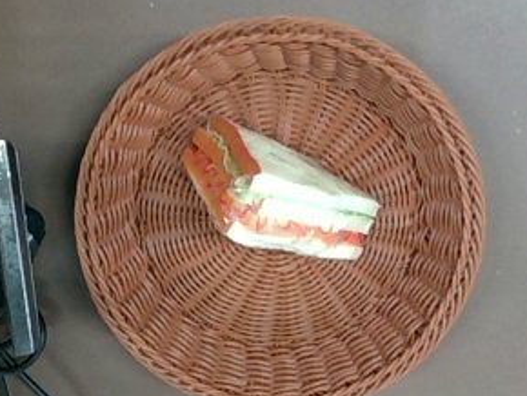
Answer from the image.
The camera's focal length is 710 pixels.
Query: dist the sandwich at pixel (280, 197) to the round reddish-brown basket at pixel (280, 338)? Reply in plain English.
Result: Taking depth into account, the sandwich at pixel (280, 197) and the round reddish-brown basket at pixel (280, 338) are 17.8 cm apart.
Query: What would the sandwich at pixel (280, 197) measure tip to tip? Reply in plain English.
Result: Lengthwise, the sandwich at pixel (280, 197) comes in at around 14.7 cm.
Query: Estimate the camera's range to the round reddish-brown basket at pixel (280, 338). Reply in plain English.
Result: Looking through the camera, the round reddish-brown basket at pixel (280, 338) is about 57.1 cm away.
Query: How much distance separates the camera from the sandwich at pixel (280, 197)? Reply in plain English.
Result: Looking through the camera, the sandwich at pixel (280, 197) is about 42.8 cm away.
